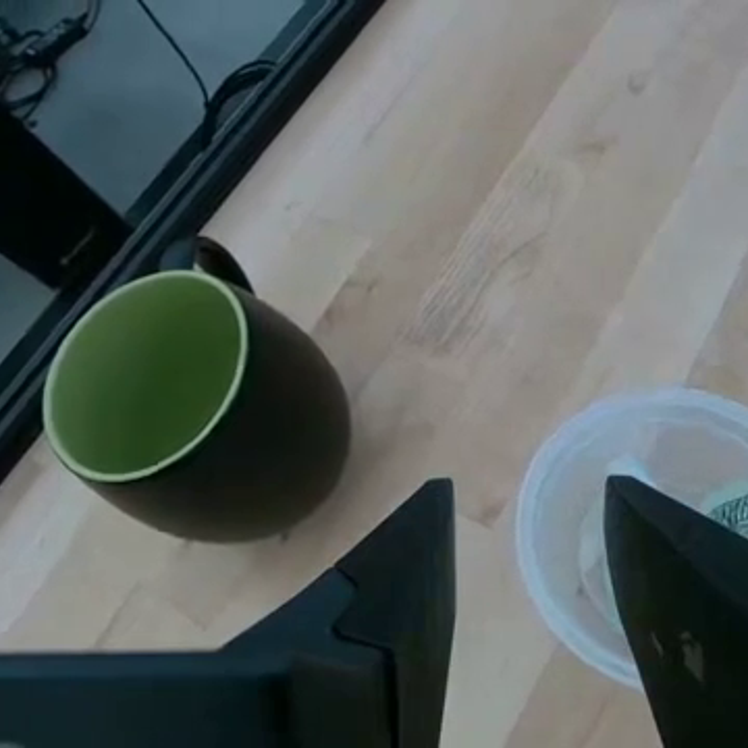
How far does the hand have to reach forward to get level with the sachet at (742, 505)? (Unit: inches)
4.8 inches

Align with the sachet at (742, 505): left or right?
right

